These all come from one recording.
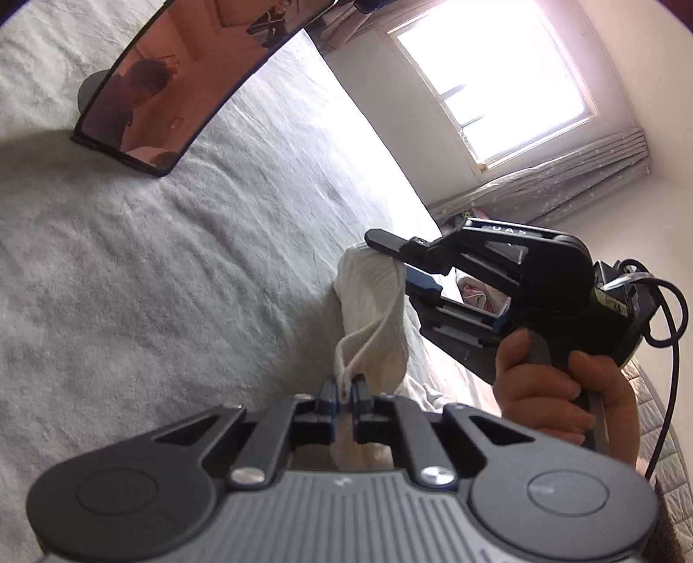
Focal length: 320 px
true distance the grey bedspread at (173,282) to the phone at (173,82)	12 cm
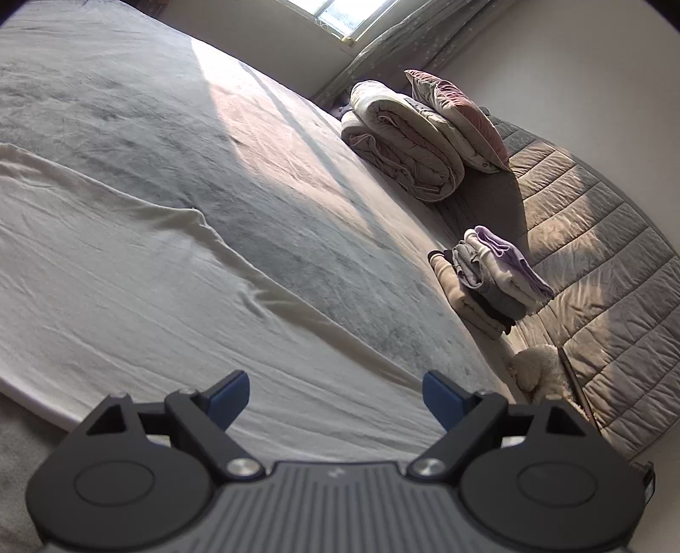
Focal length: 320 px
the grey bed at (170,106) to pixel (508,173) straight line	129 cm
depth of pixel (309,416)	20 cm
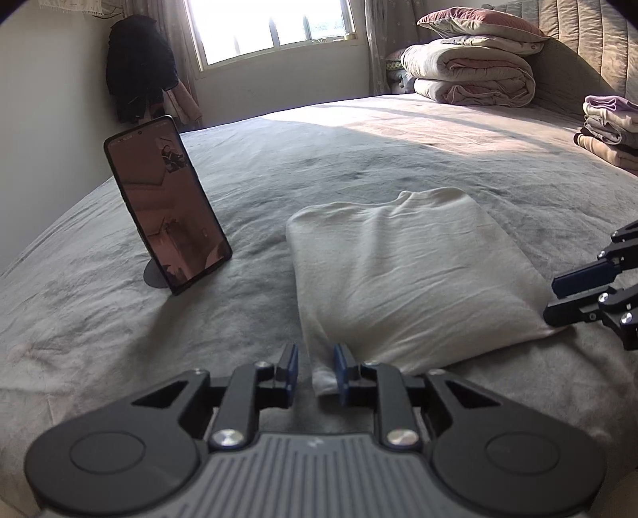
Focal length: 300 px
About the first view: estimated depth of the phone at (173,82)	14 cm
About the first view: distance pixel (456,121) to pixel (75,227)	275 cm
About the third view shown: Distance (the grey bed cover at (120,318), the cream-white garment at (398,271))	25 cm
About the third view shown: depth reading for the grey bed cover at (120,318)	24 cm
